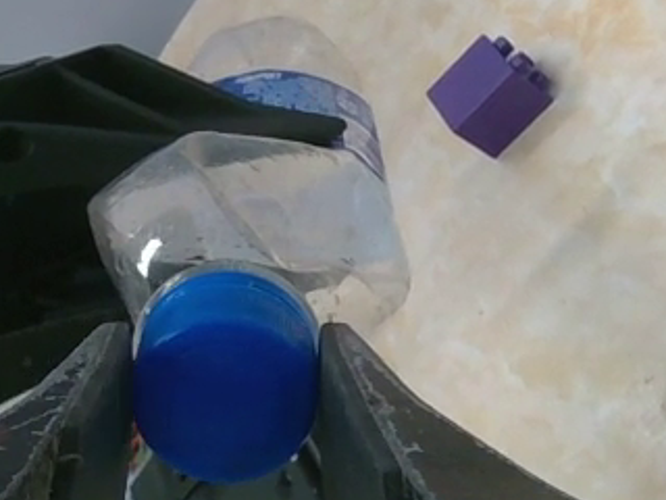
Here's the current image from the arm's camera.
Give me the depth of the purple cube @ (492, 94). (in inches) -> 15.7 in
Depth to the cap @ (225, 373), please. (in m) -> 0.136 m
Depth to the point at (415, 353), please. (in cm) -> 42.4 cm
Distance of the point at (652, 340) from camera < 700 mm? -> yes
